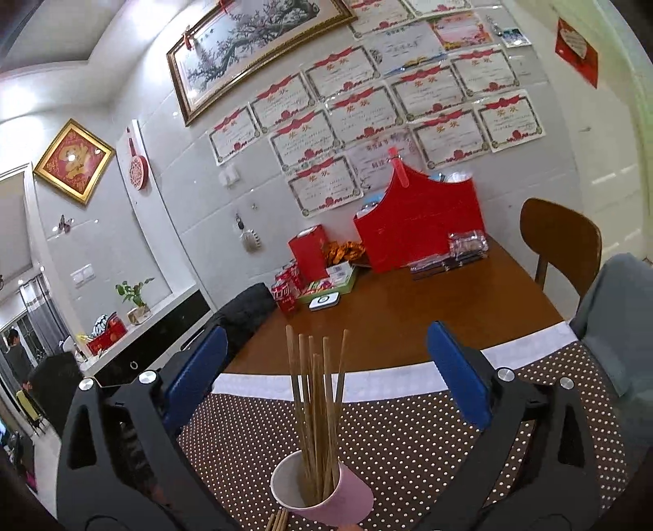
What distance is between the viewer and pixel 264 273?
1.25m

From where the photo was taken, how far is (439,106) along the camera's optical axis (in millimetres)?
757

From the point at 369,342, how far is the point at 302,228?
0.68 metres

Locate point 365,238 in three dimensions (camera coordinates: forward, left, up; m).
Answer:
(0.834, -0.128, 0.045)

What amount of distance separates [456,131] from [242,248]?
110.9 centimetres

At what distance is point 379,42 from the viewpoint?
28.03 inches

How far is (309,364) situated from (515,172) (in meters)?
1.00

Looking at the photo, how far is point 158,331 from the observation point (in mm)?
1069

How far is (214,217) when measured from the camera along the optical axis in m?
1.22

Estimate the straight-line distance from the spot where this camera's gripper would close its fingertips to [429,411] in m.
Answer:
0.30

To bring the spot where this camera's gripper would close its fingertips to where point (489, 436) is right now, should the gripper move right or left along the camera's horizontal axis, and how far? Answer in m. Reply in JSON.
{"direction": "right", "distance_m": 0.040}

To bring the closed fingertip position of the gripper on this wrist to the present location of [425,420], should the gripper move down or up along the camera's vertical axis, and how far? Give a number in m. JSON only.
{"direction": "down", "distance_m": 0.207}

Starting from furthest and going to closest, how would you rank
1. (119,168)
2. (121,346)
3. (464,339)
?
(119,168), (121,346), (464,339)

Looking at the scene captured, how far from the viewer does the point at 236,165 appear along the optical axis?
1077 mm

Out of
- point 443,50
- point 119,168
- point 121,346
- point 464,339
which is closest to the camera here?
point 464,339

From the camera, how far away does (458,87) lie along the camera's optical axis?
0.70 meters

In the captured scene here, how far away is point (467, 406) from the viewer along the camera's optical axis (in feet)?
0.22

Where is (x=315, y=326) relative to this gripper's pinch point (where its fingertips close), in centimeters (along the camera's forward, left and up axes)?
(56.2, 3.5, -17.3)

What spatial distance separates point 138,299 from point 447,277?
1502 millimetres

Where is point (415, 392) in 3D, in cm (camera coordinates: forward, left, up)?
(34.2, -14.1, -22.6)

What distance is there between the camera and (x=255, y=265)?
124.7cm

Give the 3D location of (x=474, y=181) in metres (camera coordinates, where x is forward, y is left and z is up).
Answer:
(0.819, -0.561, 0.269)

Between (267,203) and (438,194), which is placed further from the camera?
(267,203)

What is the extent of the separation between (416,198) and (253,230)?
2.558ft

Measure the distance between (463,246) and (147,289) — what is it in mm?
1753

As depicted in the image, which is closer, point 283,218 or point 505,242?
point 505,242

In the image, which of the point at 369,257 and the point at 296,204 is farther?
the point at 296,204
